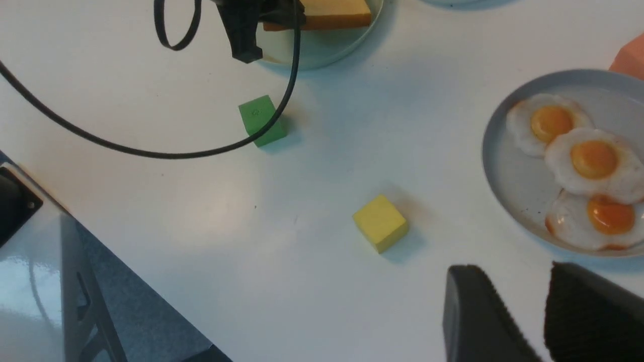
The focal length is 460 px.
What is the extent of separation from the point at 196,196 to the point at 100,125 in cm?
16.8

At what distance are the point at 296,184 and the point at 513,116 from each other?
22.2 centimetres

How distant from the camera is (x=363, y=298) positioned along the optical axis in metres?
0.410

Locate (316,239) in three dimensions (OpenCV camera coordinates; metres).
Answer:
(-0.014, 0.048, 0.440)

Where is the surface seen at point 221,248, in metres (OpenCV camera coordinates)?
(-0.109, 0.059, 0.454)

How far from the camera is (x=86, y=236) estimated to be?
0.528m

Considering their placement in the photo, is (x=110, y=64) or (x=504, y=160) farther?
(x=110, y=64)

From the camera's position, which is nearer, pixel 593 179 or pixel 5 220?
pixel 593 179

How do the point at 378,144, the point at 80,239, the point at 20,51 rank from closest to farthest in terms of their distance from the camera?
the point at 378,144 → the point at 80,239 → the point at 20,51

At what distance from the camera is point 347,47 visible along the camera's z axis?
1.647 feet

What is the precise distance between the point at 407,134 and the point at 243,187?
178 mm

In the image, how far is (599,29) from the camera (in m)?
0.479

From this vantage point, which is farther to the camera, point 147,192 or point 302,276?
point 147,192

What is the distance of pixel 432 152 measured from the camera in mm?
455

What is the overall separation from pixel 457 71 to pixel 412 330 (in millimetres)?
273

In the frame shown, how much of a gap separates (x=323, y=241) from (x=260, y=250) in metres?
0.063

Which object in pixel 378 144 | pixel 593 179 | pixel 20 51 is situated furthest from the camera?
pixel 20 51

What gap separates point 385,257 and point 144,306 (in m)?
0.956

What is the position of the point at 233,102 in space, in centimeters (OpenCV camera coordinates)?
(-11.2, -10.0, 52.3)

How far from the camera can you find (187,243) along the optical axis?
46.3 centimetres

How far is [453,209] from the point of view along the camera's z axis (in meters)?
0.428

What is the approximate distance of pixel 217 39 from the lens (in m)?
0.567

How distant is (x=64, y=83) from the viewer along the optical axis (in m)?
0.584
